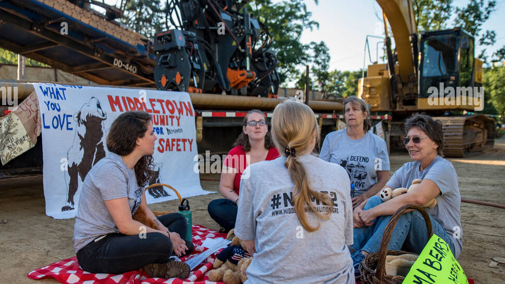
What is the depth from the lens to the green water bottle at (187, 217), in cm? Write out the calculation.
Opposite edges: (181, 200), (192, 242)
True size across the view ~ 39.8 cm
Size in pixels = sqrt((192 - 181)**2 + (242 - 200)**2) = 43 px
Focal length ~ 400 px
Depth = focal length * true size / size in pixels = 400 * 39.8 / 43 = 370.2 cm
